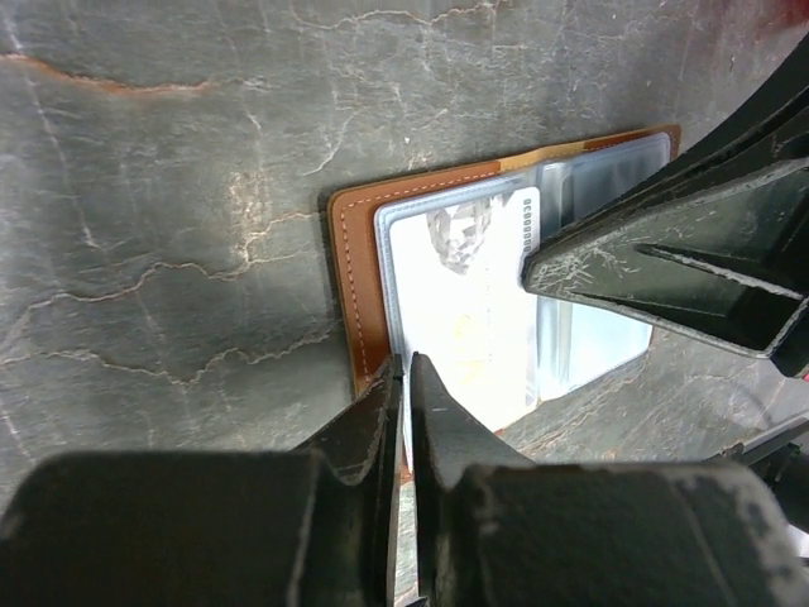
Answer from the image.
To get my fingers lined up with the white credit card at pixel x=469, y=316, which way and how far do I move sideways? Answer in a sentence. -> With respect to the gripper tips, the lateral displacement of the white credit card at pixel x=469, y=316 is 0.8 inches right.
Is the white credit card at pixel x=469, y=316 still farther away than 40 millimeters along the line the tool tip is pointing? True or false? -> False.
